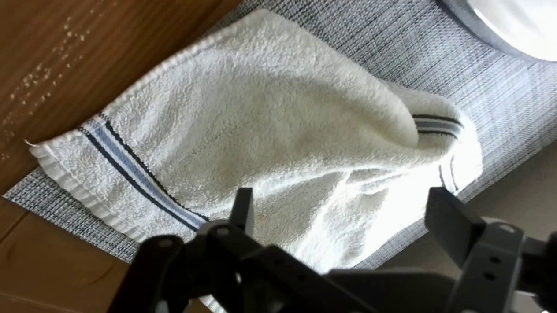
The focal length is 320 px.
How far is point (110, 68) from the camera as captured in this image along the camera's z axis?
194 mm

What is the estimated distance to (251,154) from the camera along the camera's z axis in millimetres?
234

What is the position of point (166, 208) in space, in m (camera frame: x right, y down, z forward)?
(-0.087, 0.041, 0.251)

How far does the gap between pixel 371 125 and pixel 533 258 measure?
147 millimetres

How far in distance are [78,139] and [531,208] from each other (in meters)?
0.479

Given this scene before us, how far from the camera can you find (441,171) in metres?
0.341

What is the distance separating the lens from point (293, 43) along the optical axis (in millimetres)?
193

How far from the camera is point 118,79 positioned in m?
0.198

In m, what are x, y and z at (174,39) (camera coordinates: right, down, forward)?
(-0.063, -0.071, 0.197)

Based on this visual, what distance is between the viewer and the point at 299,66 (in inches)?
8.03

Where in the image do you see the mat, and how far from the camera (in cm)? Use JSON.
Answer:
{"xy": [370, 41], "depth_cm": 24.1}

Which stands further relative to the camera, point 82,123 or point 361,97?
point 361,97

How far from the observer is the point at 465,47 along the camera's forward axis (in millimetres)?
276

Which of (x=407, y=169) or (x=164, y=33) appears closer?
(x=164, y=33)

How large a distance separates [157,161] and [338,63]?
14.0cm

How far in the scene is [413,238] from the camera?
0.401 m

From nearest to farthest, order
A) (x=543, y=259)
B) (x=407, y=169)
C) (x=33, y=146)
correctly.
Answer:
(x=543, y=259) → (x=33, y=146) → (x=407, y=169)

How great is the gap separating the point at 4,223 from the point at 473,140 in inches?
16.15
